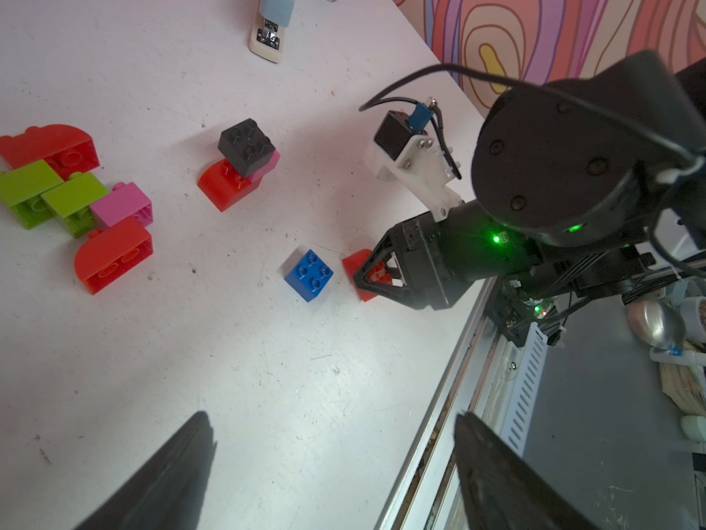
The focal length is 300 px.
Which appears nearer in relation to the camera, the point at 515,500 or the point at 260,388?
the point at 515,500

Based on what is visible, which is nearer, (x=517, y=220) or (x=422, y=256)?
(x=517, y=220)

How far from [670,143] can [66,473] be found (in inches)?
12.83

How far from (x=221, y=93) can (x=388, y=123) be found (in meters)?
0.18

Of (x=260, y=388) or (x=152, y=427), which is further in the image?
(x=260, y=388)

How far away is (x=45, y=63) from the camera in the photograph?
0.22 m

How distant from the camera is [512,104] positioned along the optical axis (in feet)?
0.49

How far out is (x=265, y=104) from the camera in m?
0.33

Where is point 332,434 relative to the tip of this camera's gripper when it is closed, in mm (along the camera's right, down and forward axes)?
(-11, 85, 157)

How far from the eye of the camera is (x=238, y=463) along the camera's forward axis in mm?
209

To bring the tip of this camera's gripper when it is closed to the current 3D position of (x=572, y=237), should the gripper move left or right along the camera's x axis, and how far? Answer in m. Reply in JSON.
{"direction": "right", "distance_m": 0.112}

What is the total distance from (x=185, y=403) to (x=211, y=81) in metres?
0.29

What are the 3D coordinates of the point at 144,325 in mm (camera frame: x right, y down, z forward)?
(-152, 41, 202)

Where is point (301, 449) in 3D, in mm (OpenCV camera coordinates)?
(-42, 138, 235)

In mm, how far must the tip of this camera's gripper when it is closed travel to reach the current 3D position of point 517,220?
121

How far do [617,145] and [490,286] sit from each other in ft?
1.09

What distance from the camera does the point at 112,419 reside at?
0.584 ft

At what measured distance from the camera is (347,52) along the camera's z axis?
43.9 centimetres

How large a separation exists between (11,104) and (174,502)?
0.30 metres

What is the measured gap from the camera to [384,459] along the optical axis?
272mm

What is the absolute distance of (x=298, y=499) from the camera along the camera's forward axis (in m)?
0.22

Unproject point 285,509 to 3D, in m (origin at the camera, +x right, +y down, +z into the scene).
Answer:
(-0.051, 0.168, 0.217)

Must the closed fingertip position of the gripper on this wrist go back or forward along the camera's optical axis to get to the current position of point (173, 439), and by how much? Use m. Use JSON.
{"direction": "back", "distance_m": 0.019}

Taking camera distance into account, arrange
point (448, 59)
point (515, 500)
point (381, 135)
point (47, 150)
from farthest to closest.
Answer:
1. point (448, 59)
2. point (381, 135)
3. point (47, 150)
4. point (515, 500)

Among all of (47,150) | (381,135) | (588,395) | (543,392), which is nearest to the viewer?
(47,150)

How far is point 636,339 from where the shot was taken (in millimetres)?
624

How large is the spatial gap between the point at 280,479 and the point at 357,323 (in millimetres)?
137
